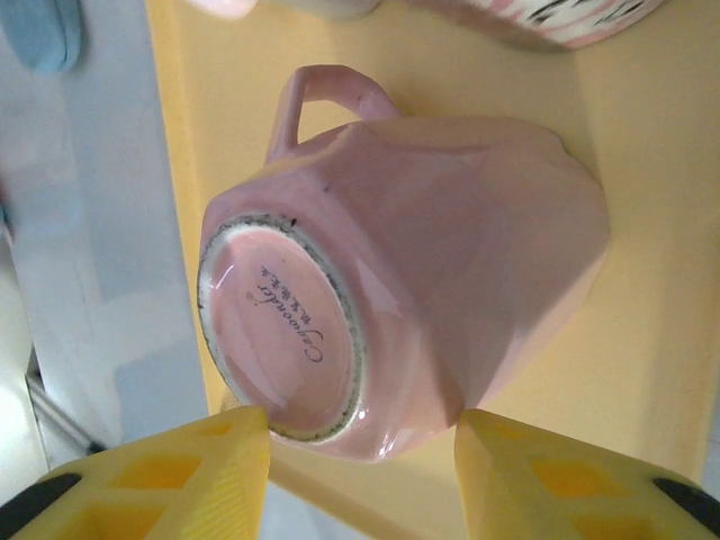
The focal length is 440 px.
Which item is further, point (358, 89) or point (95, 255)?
point (95, 255)

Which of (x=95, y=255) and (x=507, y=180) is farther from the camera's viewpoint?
(x=95, y=255)

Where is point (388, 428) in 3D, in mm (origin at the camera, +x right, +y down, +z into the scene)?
(5, 28, 77)

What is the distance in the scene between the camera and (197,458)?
0.228 ft

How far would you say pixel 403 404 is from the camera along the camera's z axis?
76 mm

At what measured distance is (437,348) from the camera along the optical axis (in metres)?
0.075

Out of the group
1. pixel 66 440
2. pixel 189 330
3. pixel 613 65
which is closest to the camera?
pixel 613 65

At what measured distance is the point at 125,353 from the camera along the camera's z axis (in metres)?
0.414

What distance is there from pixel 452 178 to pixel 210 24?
0.207 m

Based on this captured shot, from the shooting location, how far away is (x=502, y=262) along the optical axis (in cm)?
9.1

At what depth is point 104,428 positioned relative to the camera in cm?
50.6

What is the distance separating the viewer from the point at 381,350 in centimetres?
7.2

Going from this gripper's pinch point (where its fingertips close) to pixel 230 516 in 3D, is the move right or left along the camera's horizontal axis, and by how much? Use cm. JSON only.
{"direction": "left", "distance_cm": 2.1}

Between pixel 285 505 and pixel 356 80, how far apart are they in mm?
286

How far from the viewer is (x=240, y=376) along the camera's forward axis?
0.093 m

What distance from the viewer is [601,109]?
0.450 feet

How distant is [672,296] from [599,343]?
0.028 meters

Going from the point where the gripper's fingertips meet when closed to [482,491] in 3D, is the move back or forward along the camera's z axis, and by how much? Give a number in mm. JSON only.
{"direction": "back", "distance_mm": 17}

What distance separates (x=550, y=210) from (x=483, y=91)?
6.7 cm

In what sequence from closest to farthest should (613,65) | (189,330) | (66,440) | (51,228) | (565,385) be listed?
(613,65) < (565,385) < (189,330) < (51,228) < (66,440)

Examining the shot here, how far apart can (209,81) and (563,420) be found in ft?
0.795

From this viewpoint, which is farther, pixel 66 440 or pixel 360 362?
pixel 66 440

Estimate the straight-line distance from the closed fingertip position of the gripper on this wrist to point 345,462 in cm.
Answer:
17.7

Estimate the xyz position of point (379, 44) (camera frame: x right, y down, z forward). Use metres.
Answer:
(0.009, -0.091, 0.178)

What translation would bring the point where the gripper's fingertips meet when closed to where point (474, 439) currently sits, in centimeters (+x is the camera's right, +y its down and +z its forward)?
(2.0, -0.3, -1.4)

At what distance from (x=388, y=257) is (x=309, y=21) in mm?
167

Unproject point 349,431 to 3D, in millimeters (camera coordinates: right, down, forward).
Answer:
(-1, 28, 78)
